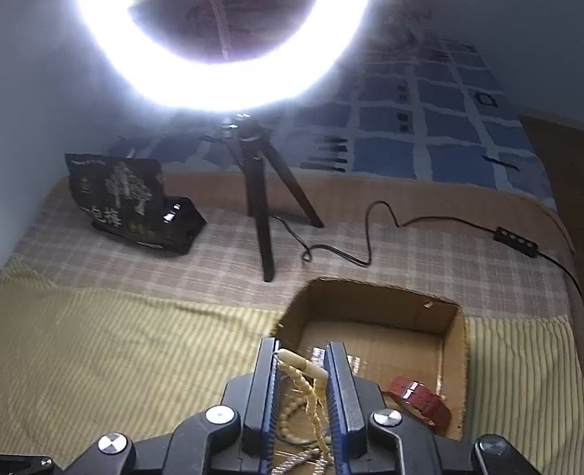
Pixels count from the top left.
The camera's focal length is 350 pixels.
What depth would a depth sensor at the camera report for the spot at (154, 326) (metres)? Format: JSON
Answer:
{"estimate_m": 0.406}
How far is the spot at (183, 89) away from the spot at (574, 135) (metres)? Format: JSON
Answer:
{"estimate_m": 1.737}
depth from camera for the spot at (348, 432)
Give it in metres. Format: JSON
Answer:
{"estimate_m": 0.072}
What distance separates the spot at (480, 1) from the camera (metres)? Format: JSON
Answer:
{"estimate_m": 1.047}
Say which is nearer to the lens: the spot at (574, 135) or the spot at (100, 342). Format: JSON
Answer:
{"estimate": "spot at (100, 342)"}
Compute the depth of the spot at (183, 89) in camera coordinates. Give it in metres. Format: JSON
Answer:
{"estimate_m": 0.320}
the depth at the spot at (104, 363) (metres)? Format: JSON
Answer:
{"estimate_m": 0.377}
